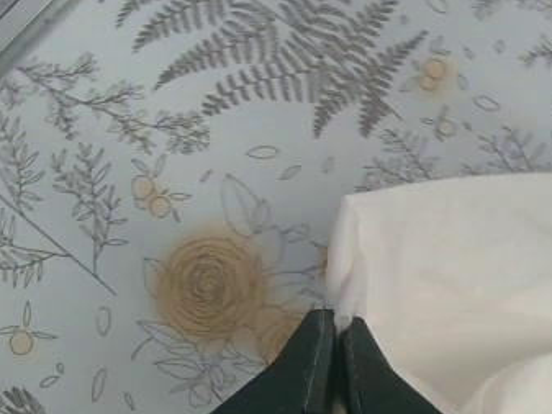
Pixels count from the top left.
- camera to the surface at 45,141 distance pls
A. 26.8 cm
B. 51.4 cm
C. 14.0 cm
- A.
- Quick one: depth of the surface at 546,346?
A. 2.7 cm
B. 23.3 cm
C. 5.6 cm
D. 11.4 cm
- B.
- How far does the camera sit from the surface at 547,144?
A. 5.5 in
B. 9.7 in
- B.
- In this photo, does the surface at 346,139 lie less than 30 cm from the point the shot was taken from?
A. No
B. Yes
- B.
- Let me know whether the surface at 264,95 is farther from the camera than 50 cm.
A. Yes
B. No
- B.
